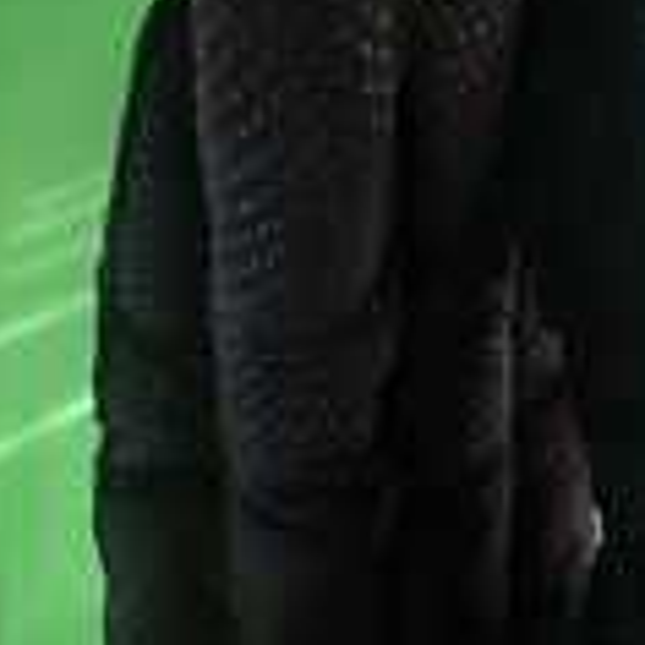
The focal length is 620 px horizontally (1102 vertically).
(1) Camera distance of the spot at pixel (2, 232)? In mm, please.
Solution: 1092mm
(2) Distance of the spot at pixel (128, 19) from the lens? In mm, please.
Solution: 1100mm
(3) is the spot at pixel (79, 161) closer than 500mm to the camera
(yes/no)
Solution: no
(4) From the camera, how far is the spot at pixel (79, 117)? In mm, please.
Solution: 1104mm
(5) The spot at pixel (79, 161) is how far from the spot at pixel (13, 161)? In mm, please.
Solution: 100mm
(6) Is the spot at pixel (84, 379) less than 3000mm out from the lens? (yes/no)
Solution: yes
